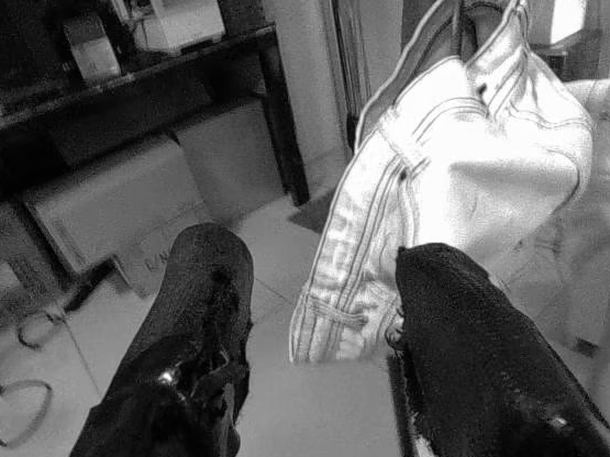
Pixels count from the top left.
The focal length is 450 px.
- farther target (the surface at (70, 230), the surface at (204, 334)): The surface at (70, 230)
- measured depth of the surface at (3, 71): 986 millimeters
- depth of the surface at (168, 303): 68 millimeters
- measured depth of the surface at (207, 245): 84 millimeters
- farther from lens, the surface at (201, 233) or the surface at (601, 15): The surface at (601, 15)
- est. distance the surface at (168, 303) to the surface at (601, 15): 1309 millimeters
